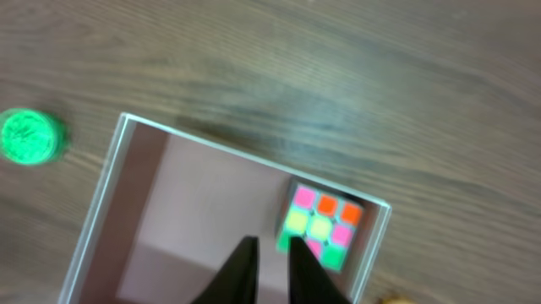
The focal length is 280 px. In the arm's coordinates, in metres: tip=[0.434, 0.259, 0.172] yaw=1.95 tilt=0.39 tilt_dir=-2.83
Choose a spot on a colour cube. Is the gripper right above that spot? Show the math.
Colour cube: at (322, 219)
Spot straight below the gripper: (264, 178)
Offset right in the image: about 0.047 m
Offset up in the image: about -0.025 m
Image right, in the arm's axes = (cos(yaw), sin(yaw)) = (cos(1.95), sin(1.95)) = (-0.370, 0.929)
Image up, in the arm's axes = (-sin(yaw), cos(yaw)) = (-0.929, -0.370)
Move = offset right * image right + offset up * image up = 0.047 * (-0.370, 0.929) + (-0.025) * (-0.929, -0.370) = (0.006, 0.053) m
Target = tip + move = (0.434, 0.259) + (0.006, 0.053) = (0.440, 0.312) m
Length of the move = sqrt(0.006^2 + 0.053^2) = 0.053 m
Lined up (within 0.02 m)? 0.053 >= 0.02, so no
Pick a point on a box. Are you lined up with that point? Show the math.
Box: at (190, 194)
Spot straight below the gripper: (264, 178)
Offset right in the image: about -0.074 m
Offset up in the image: about -0.018 m
Image right, in the arm's axes = (cos(yaw), sin(yaw)) = (cos(1.95), sin(1.95)) = (-0.370, 0.929)
Image up, in the arm's axes = (-sin(yaw), cos(yaw)) = (-0.929, -0.370)
Move = offset right * image right + offset up * image up = -0.074 * (-0.370, 0.929) + (-0.018) * (-0.929, -0.370) = (0.044, -0.062) m
Target = tip + move = (0.434, 0.259) + (0.044, -0.062) = (0.478, 0.197) m
Length of the move = sqrt(0.044^2 + (-0.062)^2) = 0.076 m
Lined up (within 0.02 m)? 0.076 >= 0.02, so no
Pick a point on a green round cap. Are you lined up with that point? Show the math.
Green round cap: at (32, 138)
Spot straight below the gripper: (264, 178)
Offset right in the image: about -0.216 m
Offset up in the image: about 0.039 m
Image right, in the arm's axes = (cos(yaw), sin(yaw)) = (cos(1.95), sin(1.95)) = (-0.370, 0.929)
Image up, in the arm's axes = (-sin(yaw), cos(yaw)) = (-0.929, -0.370)
Move = offset right * image right + offset up * image up = -0.216 * (-0.370, 0.929) + 0.039 * (-0.929, -0.370) = (0.044, -0.215) m
Target = tip + move = (0.434, 0.259) + (0.044, -0.215) = (0.478, 0.044) m
Length of the move = sqrt(0.044^2 + (-0.215)^2) = 0.219 m
Lined up (within 0.02 m)? 0.219 >= 0.02, so no
